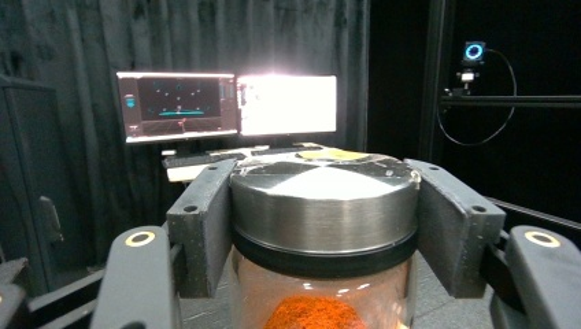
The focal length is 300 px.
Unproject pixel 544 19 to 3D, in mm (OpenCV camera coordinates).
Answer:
(843, -482, 982)

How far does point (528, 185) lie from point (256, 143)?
163.2cm

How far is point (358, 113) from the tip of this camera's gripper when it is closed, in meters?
2.328

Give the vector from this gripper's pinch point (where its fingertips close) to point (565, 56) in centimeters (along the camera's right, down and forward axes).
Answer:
(86.6, -35.3, 83.1)

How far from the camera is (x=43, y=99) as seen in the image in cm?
148.8

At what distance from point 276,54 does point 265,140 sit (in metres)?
0.706

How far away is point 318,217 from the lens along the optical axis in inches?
2.91

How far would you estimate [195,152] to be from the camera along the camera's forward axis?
2.099 m

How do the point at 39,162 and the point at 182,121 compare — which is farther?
the point at 182,121

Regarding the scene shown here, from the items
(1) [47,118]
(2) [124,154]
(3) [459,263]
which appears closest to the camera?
(3) [459,263]

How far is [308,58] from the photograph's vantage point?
235.7cm

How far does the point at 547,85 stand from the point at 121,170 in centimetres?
232.2

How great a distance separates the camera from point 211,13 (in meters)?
2.195

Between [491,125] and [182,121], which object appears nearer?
[491,125]

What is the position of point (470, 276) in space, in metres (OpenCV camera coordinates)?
(0.045, 0.027, 0.073)

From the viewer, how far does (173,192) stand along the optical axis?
207.4 centimetres

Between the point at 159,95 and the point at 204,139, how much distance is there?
0.413m

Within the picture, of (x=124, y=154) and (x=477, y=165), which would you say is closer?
(x=477, y=165)

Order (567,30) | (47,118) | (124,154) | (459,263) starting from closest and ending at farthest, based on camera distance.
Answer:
(459,263) < (567,30) < (47,118) < (124,154)

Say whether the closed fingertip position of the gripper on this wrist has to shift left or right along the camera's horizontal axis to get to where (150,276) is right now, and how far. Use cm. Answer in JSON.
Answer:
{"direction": "left", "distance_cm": 3.7}

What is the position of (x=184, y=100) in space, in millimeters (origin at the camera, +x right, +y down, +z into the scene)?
(-715, -433, 1997)

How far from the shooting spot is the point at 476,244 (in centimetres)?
7.1

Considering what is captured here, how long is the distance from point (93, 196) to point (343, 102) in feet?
6.319

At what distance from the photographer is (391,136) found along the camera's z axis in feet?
4.834

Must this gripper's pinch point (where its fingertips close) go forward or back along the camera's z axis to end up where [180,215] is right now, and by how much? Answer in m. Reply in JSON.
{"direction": "back", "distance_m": 0.042}

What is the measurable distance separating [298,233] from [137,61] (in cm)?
236.0

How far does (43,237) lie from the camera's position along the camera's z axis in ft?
3.610
